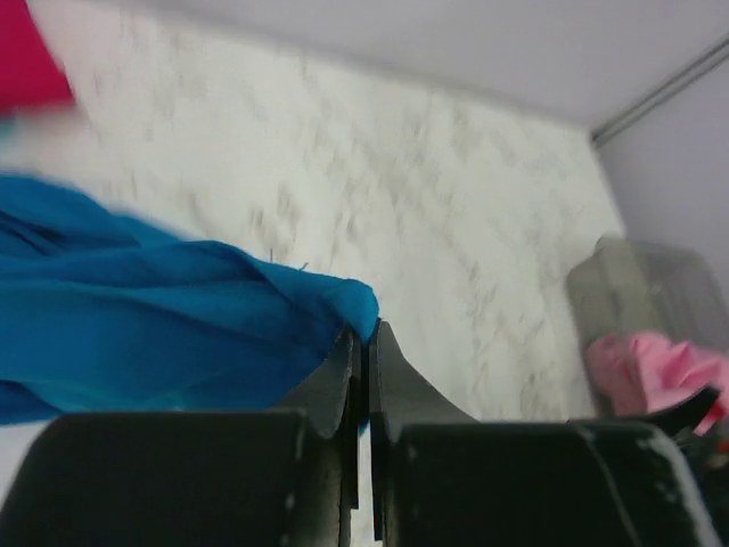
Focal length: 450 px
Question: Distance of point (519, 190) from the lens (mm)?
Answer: Approximately 735 mm.

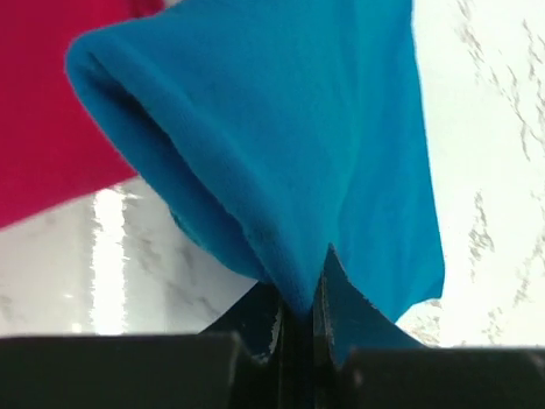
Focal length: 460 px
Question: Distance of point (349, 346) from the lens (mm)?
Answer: Approximately 71 mm.

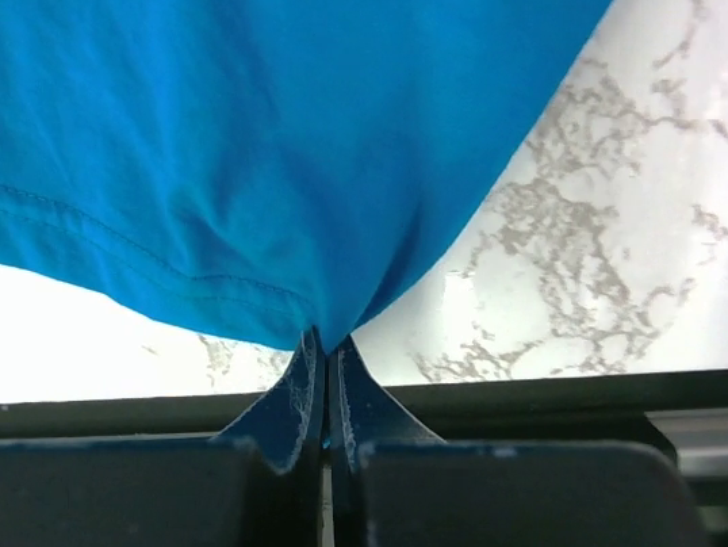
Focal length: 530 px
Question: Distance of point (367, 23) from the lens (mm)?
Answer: Approximately 122 mm.

